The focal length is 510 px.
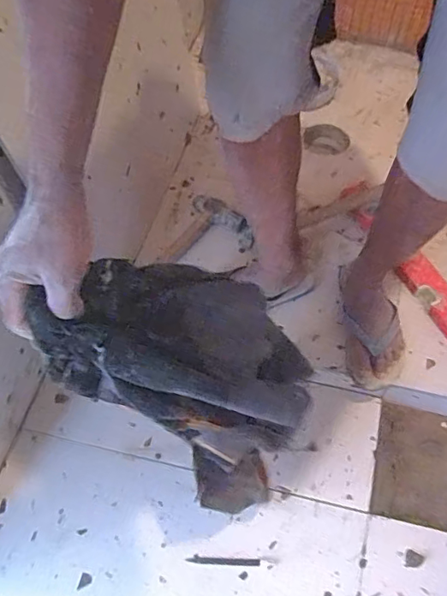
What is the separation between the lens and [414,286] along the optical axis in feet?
3.056

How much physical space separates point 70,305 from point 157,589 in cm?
52.2

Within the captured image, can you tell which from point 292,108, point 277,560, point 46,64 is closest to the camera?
point 46,64

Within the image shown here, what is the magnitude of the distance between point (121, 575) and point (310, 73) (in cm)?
73.2

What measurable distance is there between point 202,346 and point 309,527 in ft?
1.414

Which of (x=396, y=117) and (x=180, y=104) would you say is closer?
(x=180, y=104)

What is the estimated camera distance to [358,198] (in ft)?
3.417

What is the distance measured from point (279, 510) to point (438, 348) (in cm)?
39.1

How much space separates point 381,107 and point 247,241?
53.1cm

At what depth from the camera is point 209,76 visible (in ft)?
1.897

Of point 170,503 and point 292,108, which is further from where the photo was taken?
point 170,503

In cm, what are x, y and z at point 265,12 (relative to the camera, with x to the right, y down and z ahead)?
(4.4, -29.1, 54.3)

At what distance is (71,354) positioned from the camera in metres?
0.430

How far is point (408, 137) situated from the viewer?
0.605 m

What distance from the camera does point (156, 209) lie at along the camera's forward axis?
3.500 feet

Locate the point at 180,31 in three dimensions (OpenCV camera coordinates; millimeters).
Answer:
(-85, -537, 1080)

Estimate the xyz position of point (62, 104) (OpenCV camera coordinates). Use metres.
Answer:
(-0.122, -0.146, 0.406)

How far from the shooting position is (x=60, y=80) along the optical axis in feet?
1.317

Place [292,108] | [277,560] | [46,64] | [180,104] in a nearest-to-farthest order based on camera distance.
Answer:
[46,64], [292,108], [277,560], [180,104]

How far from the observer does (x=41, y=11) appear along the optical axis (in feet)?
1.256

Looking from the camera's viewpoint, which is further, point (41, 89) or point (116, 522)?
point (116, 522)

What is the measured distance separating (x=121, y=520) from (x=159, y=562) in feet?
0.293

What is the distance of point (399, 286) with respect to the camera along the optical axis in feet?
3.073
